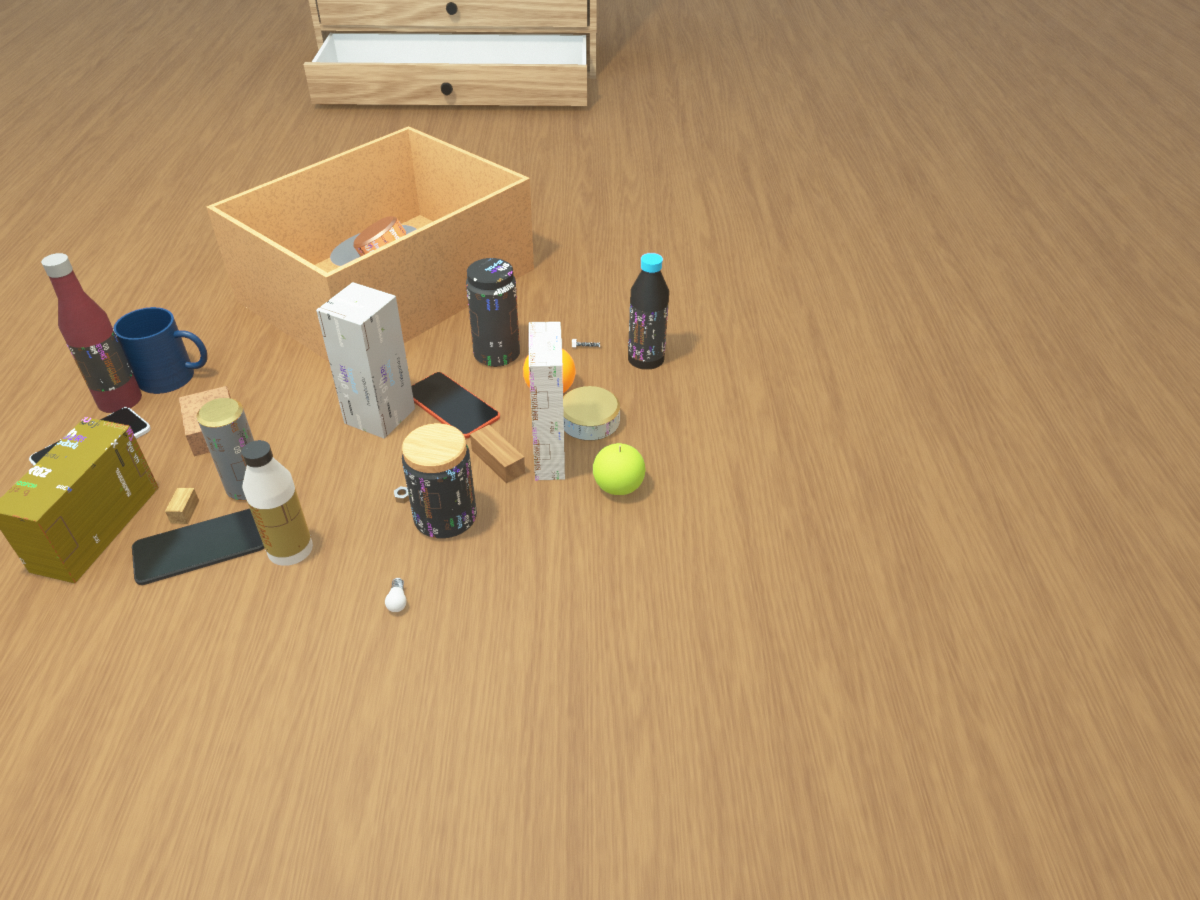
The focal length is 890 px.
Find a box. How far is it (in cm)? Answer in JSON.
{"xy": [76, 499], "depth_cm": 101.5}
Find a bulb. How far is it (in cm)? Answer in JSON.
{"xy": [396, 596], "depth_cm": 100.1}
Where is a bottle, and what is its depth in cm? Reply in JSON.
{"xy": [648, 315], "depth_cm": 128.1}
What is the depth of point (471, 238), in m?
1.399
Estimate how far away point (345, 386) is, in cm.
119.3
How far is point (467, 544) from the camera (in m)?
1.089
